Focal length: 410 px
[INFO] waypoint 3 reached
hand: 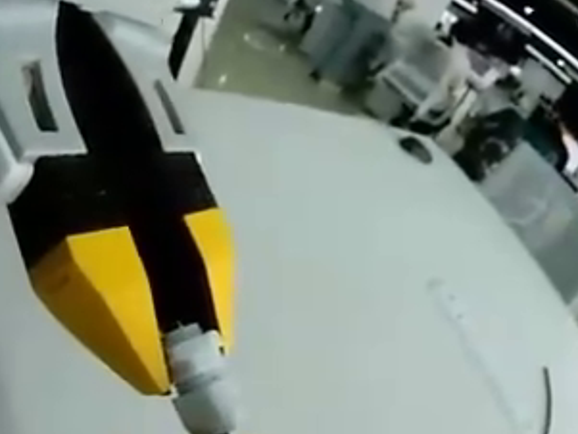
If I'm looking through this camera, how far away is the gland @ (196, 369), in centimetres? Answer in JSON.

{"estimate_cm": 10.3}

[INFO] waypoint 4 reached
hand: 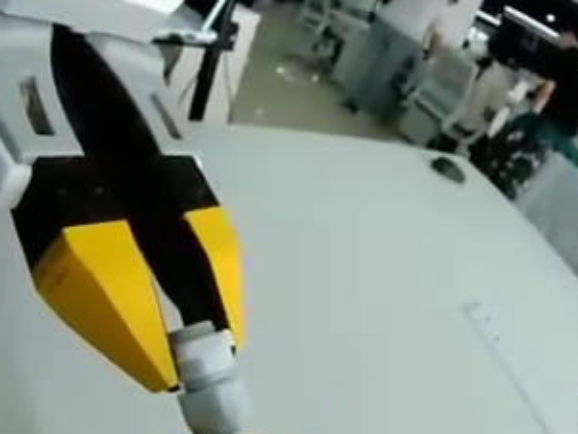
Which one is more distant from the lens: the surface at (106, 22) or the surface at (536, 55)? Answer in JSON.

{"estimate": "surface at (536, 55)"}

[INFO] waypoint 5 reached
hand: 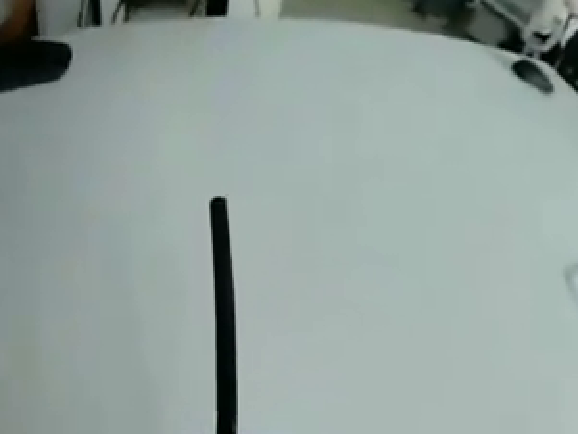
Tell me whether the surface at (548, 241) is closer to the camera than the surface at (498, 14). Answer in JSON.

{"estimate": true}

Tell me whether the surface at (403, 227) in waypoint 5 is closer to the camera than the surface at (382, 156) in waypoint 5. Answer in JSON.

{"estimate": true}

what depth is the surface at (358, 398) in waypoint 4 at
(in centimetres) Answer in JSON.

{"estimate_cm": 34.0}

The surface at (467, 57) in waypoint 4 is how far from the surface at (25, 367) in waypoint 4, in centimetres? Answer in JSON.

{"estimate_cm": 317.4}

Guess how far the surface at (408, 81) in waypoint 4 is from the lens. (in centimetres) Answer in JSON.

{"estimate_cm": 333.3}

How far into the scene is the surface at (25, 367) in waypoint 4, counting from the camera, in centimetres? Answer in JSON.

{"estimate_cm": 23.4}

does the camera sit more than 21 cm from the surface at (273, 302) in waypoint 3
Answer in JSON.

{"estimate": true}

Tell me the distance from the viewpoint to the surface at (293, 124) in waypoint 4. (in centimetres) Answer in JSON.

{"estimate_cm": 282.8}

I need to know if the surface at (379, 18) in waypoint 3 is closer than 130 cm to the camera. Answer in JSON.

{"estimate": false}

